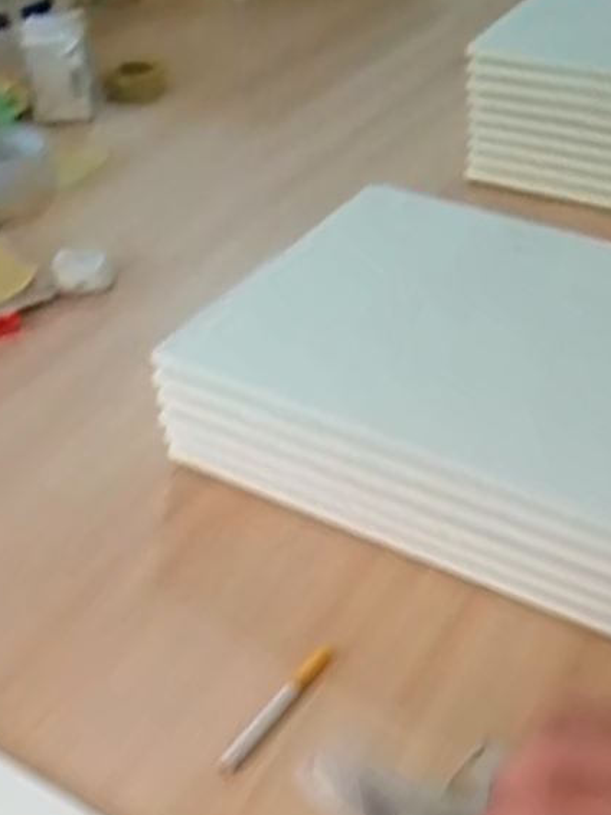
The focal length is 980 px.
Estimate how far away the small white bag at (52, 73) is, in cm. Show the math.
Edges: (51, 11), (69, 123)
True span ≈ 12.5 cm
Span in pixels = √((69 - 51)² + (123 - 11)²) = 113 px
Distance from the camera = focal length × true span / span in pixels = 980 × 12.5 / 113 = 108.4 cm
